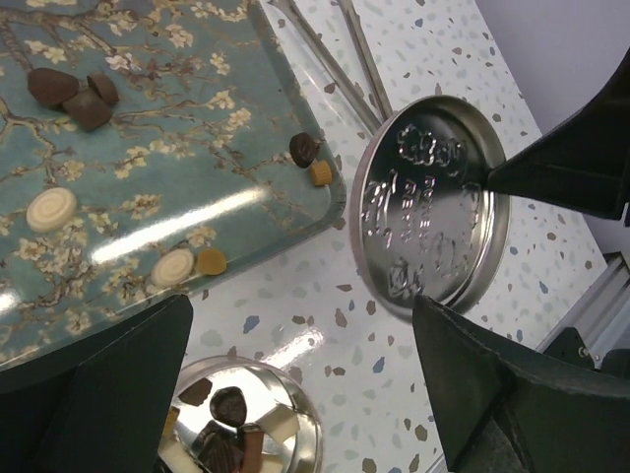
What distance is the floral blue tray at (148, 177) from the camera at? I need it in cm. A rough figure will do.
33 cm.
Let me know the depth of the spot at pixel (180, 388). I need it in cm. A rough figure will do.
26 cm.
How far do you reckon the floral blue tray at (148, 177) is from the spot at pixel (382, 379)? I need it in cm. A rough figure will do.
30 cm.
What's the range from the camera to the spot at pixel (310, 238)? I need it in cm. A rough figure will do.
40 cm.
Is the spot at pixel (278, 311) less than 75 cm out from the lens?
Yes.
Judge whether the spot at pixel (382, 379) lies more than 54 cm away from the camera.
No.
